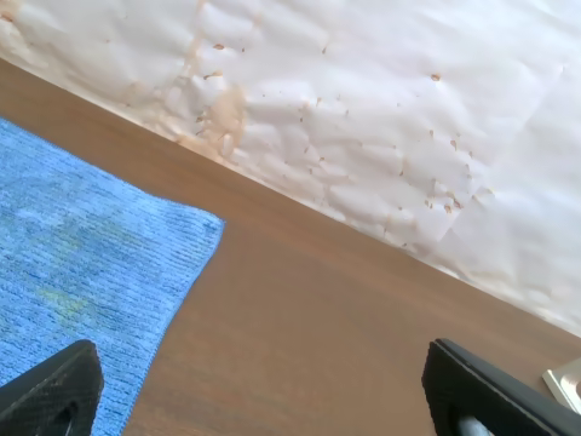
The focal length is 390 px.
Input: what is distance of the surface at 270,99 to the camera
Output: Approximately 22.9 in.
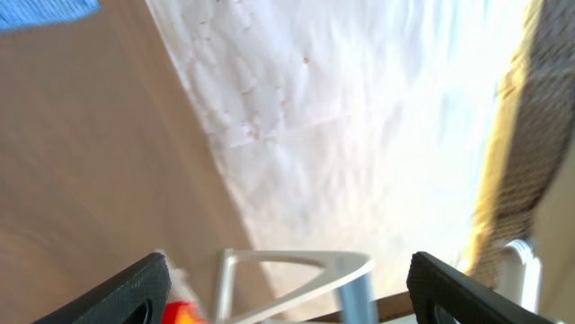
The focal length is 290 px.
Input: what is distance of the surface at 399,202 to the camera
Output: Approximately 33.3 in.
